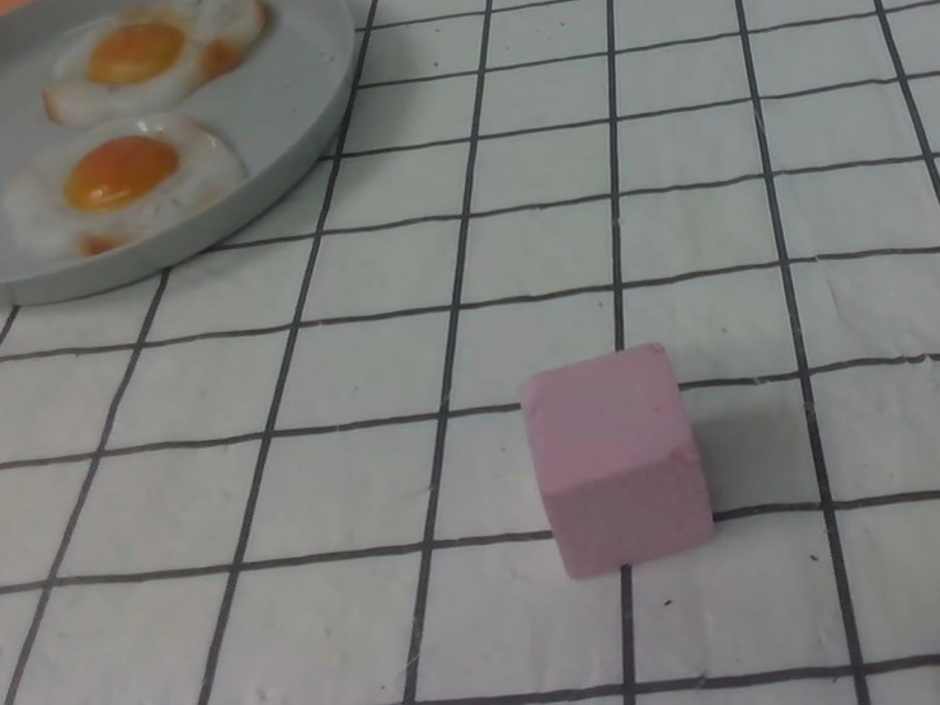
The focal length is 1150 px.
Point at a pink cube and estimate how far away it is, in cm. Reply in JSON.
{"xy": [614, 457], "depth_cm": 24.3}
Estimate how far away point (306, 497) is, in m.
0.296
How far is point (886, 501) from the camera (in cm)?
26.7
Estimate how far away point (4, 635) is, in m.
0.281
